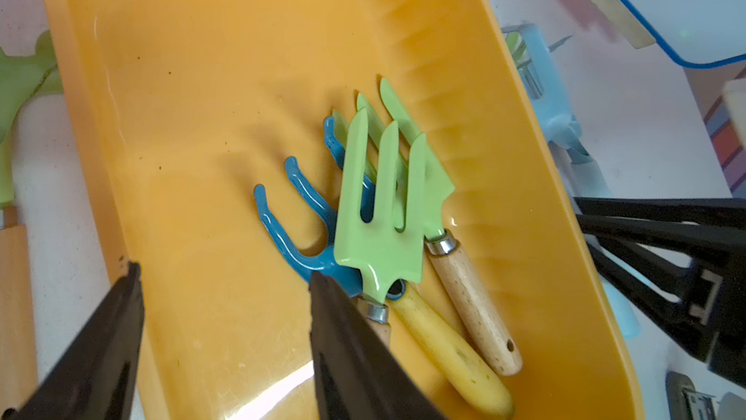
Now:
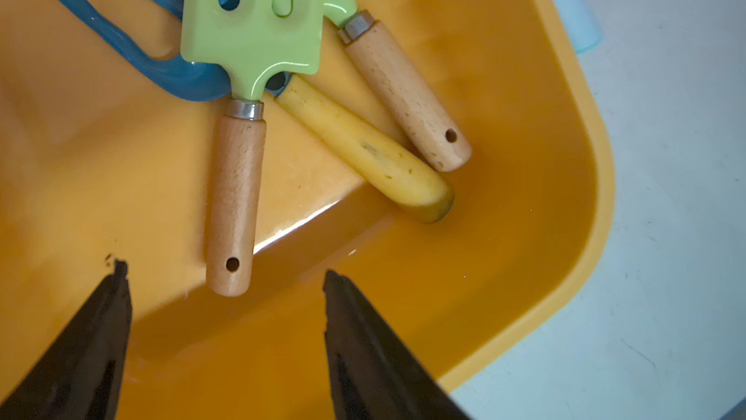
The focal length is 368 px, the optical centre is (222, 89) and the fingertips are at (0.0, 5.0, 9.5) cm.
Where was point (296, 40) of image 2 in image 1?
[408, 253]
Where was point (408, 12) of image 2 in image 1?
[472, 233]
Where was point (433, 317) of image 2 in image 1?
out of view
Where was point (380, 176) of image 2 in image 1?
[466, 379]
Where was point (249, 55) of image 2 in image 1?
[379, 263]
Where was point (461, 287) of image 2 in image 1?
out of view
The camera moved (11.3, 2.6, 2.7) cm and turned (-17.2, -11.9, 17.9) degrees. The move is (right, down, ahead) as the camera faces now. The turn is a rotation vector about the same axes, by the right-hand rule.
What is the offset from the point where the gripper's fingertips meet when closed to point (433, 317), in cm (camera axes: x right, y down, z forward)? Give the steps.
Same point in image 1: out of view, so can't triangulate
Depth by eye ~ 15.7 cm
Right of the camera ~ 9.0 cm
Down from the camera ~ 9.1 cm
Offset = (right, down, depth) - fingertips = (9.0, 9.1, 15.7) - (0.0, 5.0, 9.5) = (9.0, 4.1, 6.2) cm
Between the fingers? no
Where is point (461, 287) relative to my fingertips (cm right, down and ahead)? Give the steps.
Same point in image 1: out of view, so can't triangulate
Depth by eye ~ 16.2 cm
Right of the camera ~ 10.5 cm
Down from the camera ~ 8.2 cm
Offset = (right, down, depth) - fingertips = (10.5, 8.2, 16.2) - (0.0, 5.0, 9.5) = (10.5, 3.2, 6.7) cm
Between the fingers? no
